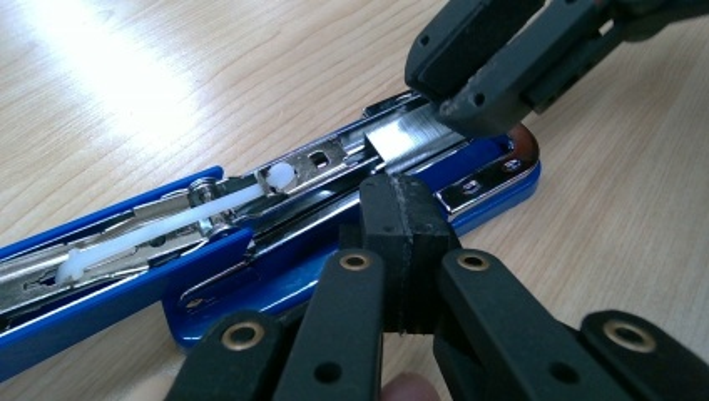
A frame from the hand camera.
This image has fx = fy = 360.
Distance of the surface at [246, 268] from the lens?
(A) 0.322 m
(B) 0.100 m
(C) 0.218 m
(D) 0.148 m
(B) 0.100 m
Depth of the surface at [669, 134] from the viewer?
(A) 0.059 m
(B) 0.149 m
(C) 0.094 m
(B) 0.149 m
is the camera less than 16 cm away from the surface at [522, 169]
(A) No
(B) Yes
(B) Yes
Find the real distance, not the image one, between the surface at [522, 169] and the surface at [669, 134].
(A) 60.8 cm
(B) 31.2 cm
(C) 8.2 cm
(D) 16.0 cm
(C) 8.2 cm
